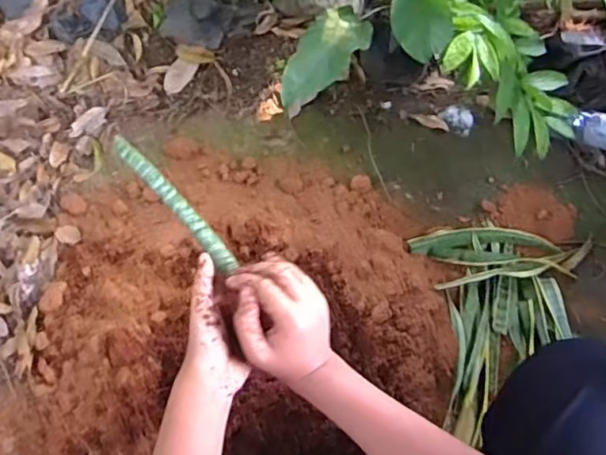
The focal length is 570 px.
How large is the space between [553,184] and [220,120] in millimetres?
705

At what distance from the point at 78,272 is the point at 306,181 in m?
0.451

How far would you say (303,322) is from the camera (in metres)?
0.504

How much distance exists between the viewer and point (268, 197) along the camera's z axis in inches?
42.43

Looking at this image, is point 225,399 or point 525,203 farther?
point 525,203

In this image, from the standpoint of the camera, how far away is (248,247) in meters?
0.966

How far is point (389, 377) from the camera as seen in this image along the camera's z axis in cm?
89.1

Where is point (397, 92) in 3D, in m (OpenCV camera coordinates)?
(0.211, -0.302, 1.268)

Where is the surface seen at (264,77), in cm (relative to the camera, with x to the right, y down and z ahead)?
(-8.6, -33.2, 125.8)

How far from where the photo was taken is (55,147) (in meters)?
1.176

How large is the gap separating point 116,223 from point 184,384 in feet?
2.149

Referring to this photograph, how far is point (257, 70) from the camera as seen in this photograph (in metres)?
1.260

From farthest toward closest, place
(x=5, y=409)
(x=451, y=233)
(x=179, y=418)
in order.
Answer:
(x=451, y=233), (x=5, y=409), (x=179, y=418)

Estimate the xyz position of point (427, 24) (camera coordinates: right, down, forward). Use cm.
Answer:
(20.3, -33.0, 92.6)

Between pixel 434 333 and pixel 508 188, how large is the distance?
1.276ft

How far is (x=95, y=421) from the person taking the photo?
0.876 m

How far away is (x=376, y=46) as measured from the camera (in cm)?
124.4

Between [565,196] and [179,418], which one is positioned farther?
[565,196]

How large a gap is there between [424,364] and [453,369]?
0.053 m

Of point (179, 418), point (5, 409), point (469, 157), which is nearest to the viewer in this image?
point (179, 418)

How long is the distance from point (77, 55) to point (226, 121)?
35.9 centimetres

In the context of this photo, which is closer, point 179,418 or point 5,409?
point 179,418

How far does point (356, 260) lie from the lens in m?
0.969
